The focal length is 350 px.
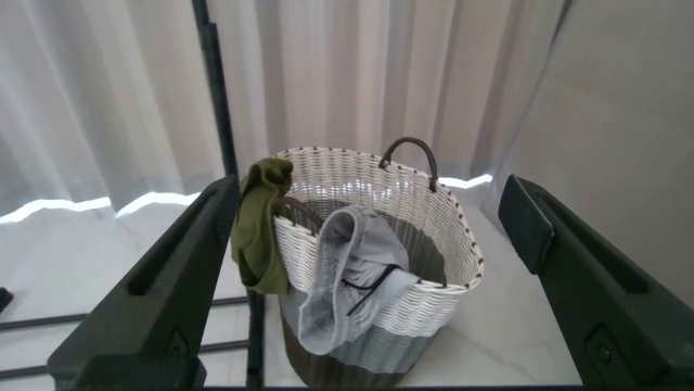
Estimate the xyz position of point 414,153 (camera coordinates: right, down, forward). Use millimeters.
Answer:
(287, -178, 1442)

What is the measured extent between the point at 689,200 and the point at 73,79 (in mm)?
1690

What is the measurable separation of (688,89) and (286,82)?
1.068 m

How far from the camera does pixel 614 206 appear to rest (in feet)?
2.912

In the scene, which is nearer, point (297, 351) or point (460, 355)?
point (297, 351)

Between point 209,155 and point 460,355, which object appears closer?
point 460,355

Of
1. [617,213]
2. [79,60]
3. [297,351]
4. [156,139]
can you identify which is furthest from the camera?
[156,139]

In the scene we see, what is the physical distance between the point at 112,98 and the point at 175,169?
31.6cm

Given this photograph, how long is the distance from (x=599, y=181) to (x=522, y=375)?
0.544m

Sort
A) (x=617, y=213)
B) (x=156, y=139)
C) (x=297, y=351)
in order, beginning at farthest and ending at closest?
(x=156, y=139), (x=617, y=213), (x=297, y=351)

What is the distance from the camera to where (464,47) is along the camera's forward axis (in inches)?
48.83

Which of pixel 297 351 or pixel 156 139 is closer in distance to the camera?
pixel 297 351

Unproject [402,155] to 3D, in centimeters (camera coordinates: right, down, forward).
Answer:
(23.8, -16.9, 144.3)

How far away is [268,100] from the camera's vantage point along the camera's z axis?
122.1 centimetres

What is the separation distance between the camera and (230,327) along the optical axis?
3.018ft

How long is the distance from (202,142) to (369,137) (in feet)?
2.080

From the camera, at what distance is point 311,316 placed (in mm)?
522

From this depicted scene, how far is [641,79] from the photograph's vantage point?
82.9 centimetres

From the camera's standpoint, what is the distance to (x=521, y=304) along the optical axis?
3.311ft

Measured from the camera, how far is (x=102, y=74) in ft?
3.694

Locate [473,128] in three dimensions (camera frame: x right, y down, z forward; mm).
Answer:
(524, -279, 1423)

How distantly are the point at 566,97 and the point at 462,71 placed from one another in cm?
37.9

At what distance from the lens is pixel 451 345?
2.962 ft
